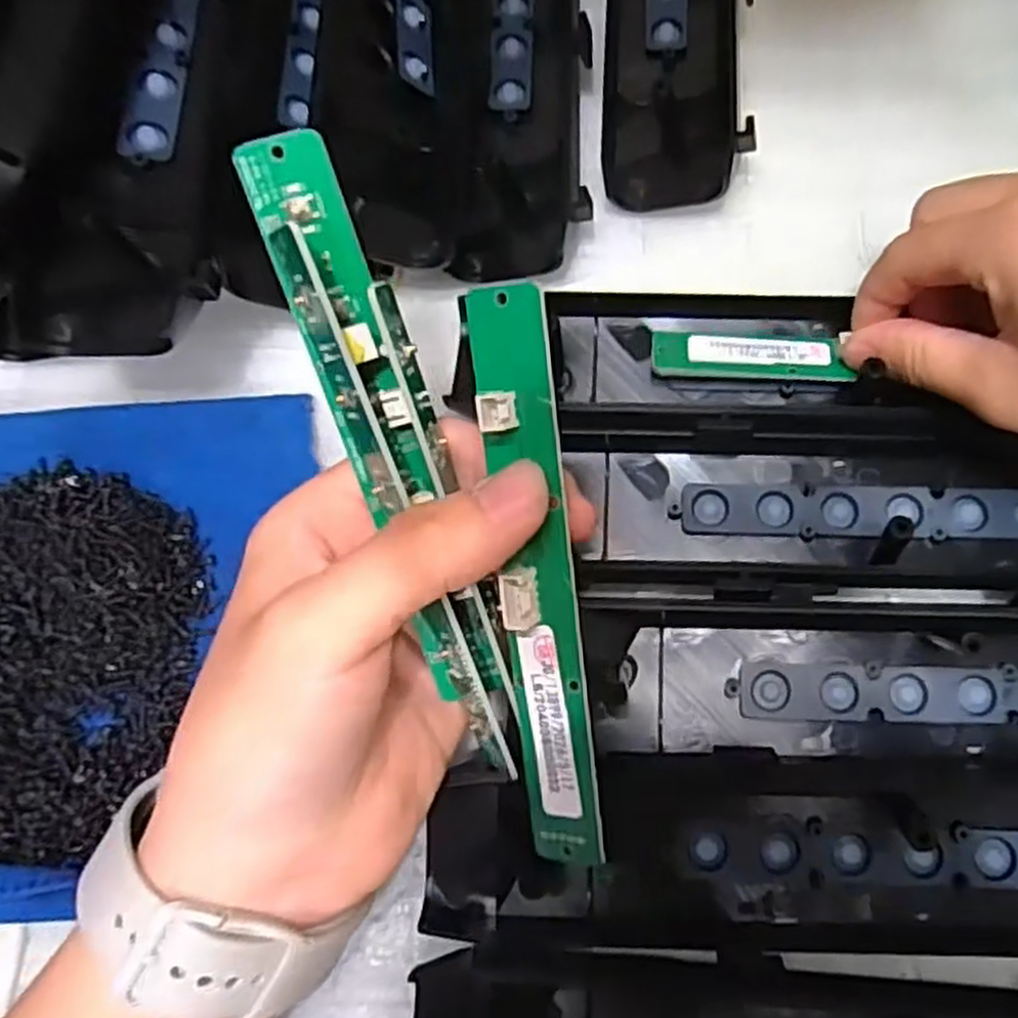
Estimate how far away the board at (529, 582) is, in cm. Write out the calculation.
Edges: (504, 284), (574, 866)
Physical size ≈ 13.5 cm
Size in the image = √((574 - 504)² + (866 - 284)²) = 586 px
Focal length ≈ 820 px
Distance = focal length · physical size / size in the image = 820 · 13.5 / 586 = 18.9 cm
